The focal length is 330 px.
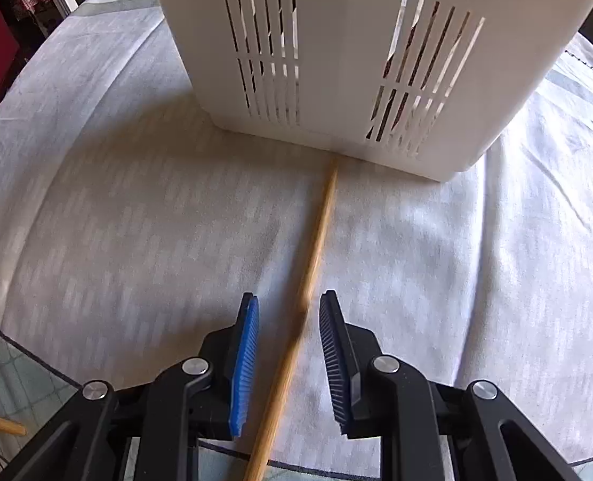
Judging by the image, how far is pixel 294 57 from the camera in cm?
9.9

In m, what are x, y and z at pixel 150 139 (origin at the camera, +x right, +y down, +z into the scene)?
(-0.079, -0.055, 0.161)

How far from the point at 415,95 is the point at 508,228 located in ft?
0.298

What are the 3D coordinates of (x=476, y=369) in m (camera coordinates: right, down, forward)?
(0.080, 0.058, 0.123)

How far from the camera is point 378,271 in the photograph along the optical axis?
13.8 cm

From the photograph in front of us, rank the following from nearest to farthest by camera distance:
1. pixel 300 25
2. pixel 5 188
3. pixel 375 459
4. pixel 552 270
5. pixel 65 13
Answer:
1. pixel 300 25
2. pixel 375 459
3. pixel 552 270
4. pixel 5 188
5. pixel 65 13

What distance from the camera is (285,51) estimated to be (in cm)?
9.7

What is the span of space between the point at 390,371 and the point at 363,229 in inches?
3.09

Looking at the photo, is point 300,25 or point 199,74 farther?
point 199,74

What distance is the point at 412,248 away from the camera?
14.0 cm

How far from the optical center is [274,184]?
15.1 cm

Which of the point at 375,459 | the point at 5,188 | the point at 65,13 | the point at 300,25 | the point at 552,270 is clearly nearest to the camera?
the point at 300,25

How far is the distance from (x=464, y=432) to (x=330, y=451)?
2.79 inches

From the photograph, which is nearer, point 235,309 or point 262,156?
point 235,309

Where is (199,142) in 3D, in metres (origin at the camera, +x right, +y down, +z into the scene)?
(-0.050, -0.050, 0.159)

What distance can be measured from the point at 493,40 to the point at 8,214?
0.837 feet

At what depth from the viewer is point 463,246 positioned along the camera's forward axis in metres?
0.140

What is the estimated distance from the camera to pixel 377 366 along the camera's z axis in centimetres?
7.7

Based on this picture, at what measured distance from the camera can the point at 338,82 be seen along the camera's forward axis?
105mm

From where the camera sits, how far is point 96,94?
0.175 meters

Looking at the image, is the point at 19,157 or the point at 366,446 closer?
the point at 366,446

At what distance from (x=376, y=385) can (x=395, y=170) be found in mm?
108

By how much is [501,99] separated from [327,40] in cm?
6.0
